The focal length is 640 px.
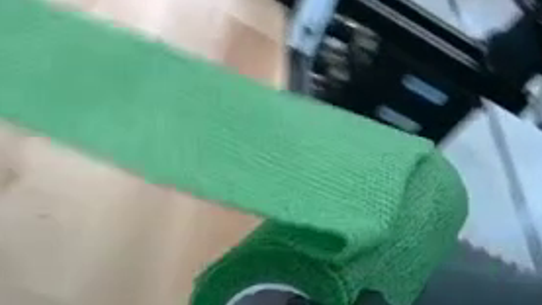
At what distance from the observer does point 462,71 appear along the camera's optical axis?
2.086ft

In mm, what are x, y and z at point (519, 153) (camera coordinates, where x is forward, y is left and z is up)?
(2582, -1012, -8)

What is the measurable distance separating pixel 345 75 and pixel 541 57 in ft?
0.62

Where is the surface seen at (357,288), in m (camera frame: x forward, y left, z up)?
(0.105, -0.014, -0.023)

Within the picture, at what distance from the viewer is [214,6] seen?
1.625ft

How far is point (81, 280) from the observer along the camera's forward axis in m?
0.27

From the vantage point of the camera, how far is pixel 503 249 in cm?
201.5

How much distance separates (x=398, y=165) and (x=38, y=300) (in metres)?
0.18

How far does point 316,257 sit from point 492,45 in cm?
61.2

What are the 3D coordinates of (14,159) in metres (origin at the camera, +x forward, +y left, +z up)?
(0.299, 0.121, -0.004)

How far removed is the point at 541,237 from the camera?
219.4 cm

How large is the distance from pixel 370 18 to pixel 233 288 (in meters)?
0.53

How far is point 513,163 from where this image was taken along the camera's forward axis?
2.48m

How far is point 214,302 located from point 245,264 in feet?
0.04

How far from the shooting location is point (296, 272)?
4.17 inches

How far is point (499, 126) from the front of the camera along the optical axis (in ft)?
8.75

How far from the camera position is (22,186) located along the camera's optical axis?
0.956 ft

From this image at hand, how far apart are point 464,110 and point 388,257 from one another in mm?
570
